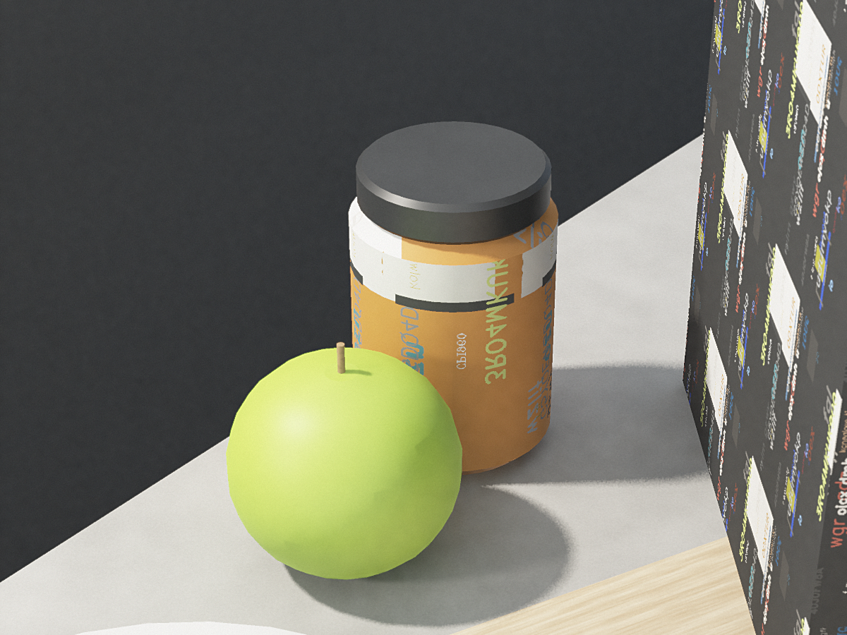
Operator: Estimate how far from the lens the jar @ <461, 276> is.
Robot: 591 millimeters
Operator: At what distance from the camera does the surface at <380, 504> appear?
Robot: 553 millimeters
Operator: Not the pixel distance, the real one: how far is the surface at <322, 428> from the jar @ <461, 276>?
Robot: 75 millimeters
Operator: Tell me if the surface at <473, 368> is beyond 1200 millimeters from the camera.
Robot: no
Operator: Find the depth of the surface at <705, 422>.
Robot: 644 millimeters
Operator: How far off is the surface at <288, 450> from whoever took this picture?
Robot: 554 millimeters
